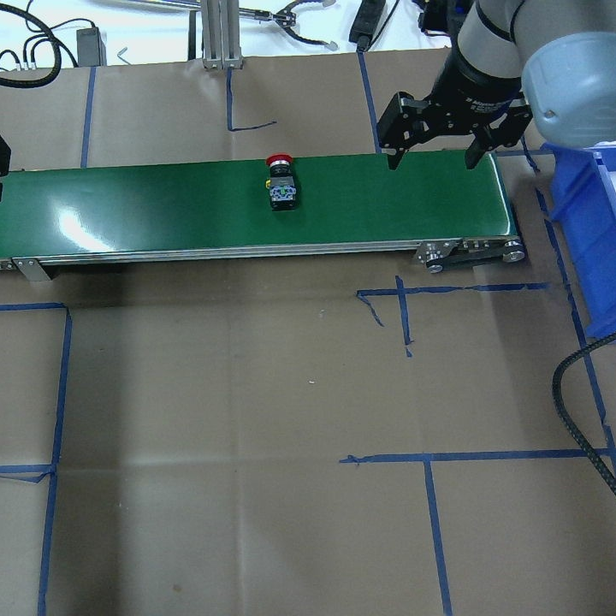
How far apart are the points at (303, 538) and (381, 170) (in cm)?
52.3
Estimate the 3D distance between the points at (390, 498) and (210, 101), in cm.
70.6
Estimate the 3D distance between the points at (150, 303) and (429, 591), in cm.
52.5
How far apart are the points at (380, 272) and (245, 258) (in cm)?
20.2
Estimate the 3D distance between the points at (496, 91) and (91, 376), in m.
0.605
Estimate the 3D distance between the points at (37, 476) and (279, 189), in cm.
51.2
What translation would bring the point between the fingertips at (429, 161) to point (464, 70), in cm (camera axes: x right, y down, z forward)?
-2.1, -4.5, -15.3
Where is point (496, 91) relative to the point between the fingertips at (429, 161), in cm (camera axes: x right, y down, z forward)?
0.5, -2.3, -16.1
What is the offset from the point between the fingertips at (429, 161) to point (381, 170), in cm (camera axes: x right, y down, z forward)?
-0.8, -3.0, 17.9
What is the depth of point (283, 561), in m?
0.732
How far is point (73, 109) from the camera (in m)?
1.051
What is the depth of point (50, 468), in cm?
79.7
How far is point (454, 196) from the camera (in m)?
0.860
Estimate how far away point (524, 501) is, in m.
0.748
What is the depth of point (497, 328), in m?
0.844
